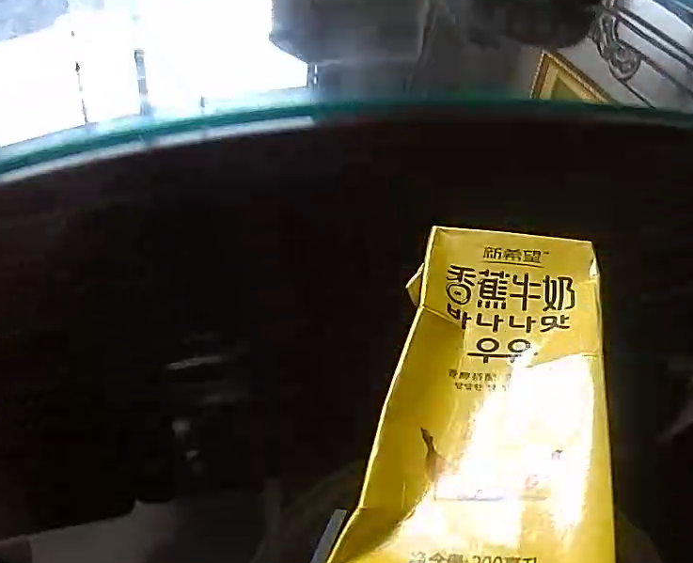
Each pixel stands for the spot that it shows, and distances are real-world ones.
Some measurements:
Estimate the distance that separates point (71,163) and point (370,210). 5.4 in
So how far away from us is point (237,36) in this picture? 10.8 in
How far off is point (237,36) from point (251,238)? 4.1 in
